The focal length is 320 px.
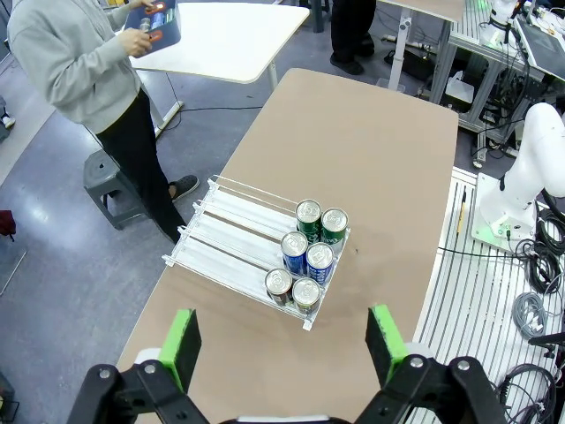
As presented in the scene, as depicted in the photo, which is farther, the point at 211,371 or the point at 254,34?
the point at 254,34

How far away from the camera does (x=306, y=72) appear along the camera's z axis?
1.018 m

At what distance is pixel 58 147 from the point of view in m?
2.287

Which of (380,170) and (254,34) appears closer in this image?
(380,170)

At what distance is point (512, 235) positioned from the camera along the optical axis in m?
0.789

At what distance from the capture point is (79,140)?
90.16 inches

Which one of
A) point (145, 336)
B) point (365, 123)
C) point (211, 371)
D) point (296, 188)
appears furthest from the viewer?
point (365, 123)

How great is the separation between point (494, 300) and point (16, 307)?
2.697 meters

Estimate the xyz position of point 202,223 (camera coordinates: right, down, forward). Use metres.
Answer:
(-0.205, 0.021, 0.779)

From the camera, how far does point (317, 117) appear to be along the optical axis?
0.911 metres

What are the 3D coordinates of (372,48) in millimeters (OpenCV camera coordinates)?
(744, -1409, 2370)

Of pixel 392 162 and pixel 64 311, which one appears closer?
pixel 392 162

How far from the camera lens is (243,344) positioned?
0.644 meters

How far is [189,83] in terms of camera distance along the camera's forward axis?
2415 mm

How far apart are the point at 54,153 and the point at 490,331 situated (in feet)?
10.405

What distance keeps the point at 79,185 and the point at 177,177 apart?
0.842m

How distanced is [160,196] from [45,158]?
185.7 centimetres

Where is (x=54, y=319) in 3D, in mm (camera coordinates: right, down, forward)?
(-1466, 668, 1568)

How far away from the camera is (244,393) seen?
1.951 feet

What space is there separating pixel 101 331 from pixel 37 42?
1.530 metres

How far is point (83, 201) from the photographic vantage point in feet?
6.479

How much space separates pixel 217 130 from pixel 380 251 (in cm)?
173.8

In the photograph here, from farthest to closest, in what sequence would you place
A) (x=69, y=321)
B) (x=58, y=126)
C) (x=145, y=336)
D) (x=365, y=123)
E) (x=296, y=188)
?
(x=58, y=126)
(x=69, y=321)
(x=365, y=123)
(x=296, y=188)
(x=145, y=336)
